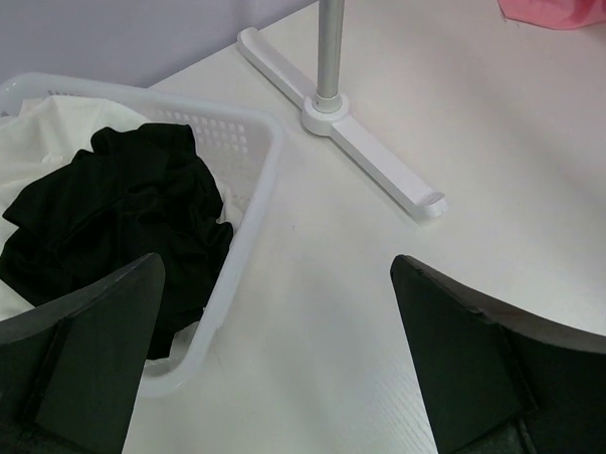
Pushing the white cloth at (21, 150) leftward: does that bring it nearer the image centre?
[A] yes [B] no
-> [B] no
Someone sees this photo directly on a screen. Which half, left or right, should they look at to find the part of the white cloth at (21, 150)?
[A] right [B] left
-> [B] left
If you ran np.flipud on the photo, which side would the black garment at (138, 197) appear on, left or right?
[A] right [B] left
-> [B] left
